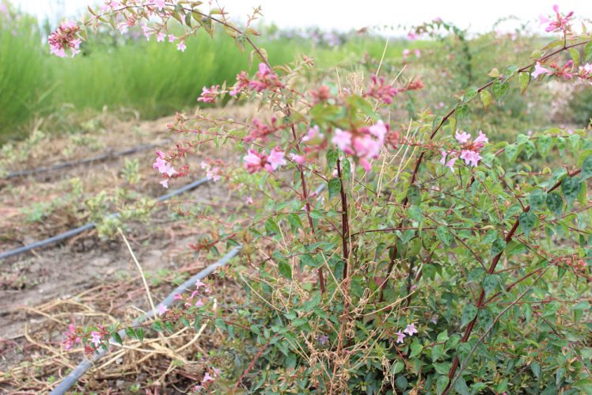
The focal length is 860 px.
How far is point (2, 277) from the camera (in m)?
2.268
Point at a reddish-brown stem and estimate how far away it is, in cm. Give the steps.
Location: (438, 128)
Endpoints: (379, 299), (588, 40)
Apparent size = √((588 - 379)² + (299 - 40)²) = 333 px
Physical size ≈ 54.8 cm
Depth = focal length × physical size / apparent size = 860 × 54.8 / 333 = 141.5 cm
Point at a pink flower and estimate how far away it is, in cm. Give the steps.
Location: (65, 39)
Endpoints: (55, 55), (75, 22)
Apparent size = √((75 - 55)² + (55 - 22)²) = 39 px
Physical size ≈ 6.2 cm
Depth = focal length × physical size / apparent size = 860 × 6.2 / 39 = 136.7 cm
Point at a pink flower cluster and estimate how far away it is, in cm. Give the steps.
Location: (362, 142)
Endpoints: (333, 143), (384, 139)
Apparent size = √((384 - 333)² + (143 - 139)²) = 51 px
Physical size ≈ 6.0 cm
Depth = focal length × physical size / apparent size = 860 × 6.0 / 51 = 101.2 cm
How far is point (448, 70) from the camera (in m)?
3.541
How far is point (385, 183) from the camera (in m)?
1.565
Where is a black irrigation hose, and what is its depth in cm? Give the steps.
Location: (81, 161)
Endpoints: (1, 177), (157, 144)
Apparent size = √((157 - 1)² + (177 - 144)²) = 159 px
Physical size ≈ 66.2 cm
Depth = focal length × physical size / apparent size = 860 × 66.2 / 159 = 358.1 cm
